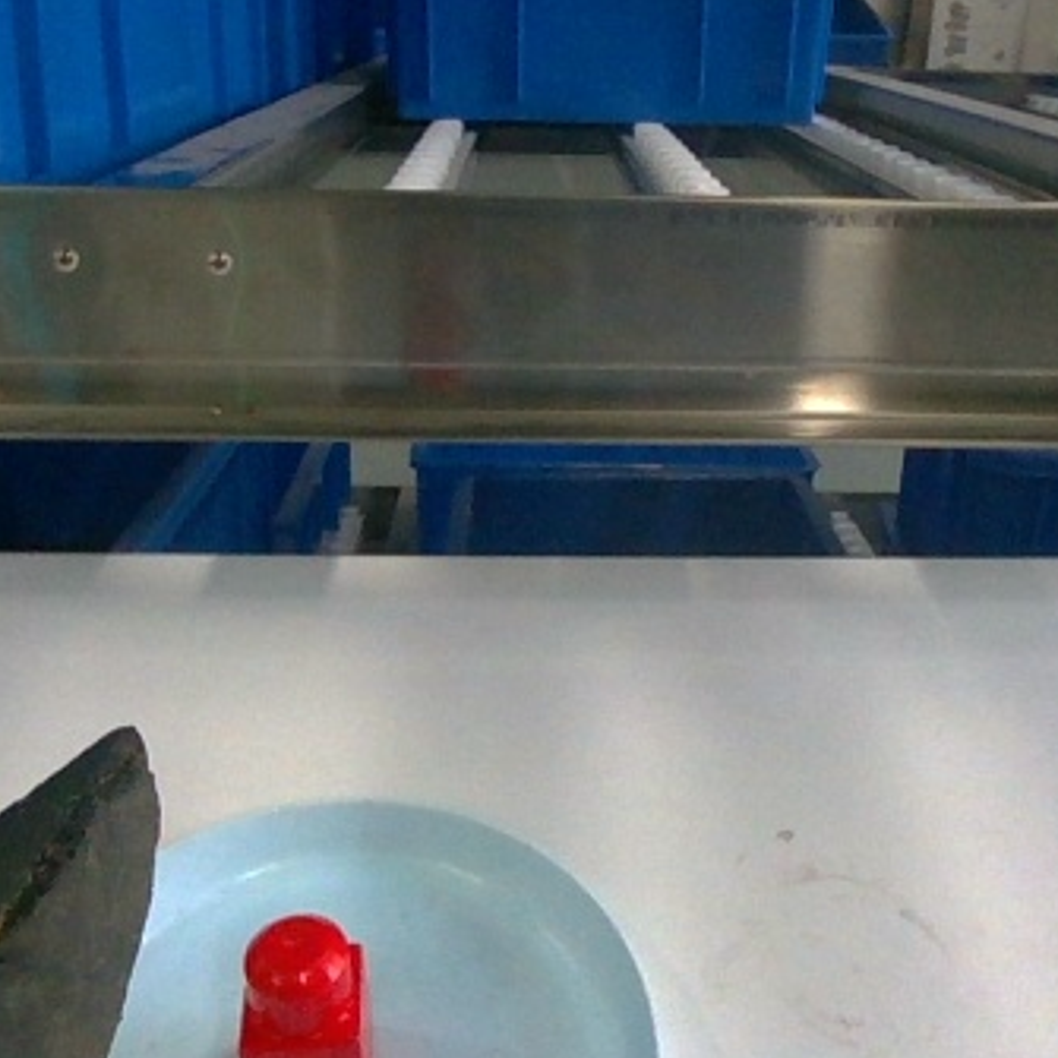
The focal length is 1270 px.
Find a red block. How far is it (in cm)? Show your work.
Location: (304, 1024)
Opposite edges: (242, 1028), (368, 1021)
Apparent size = sqrt((368 - 242)^2 + (1028 - 1021)^2) = 126 px
True size ≈ 3.1 cm
Depth = focal length * true size / apparent size = 1270 * 3.1 / 126 = 31.2 cm
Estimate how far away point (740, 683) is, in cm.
51.1
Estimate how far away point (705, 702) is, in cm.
50.0
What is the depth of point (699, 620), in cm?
55.0
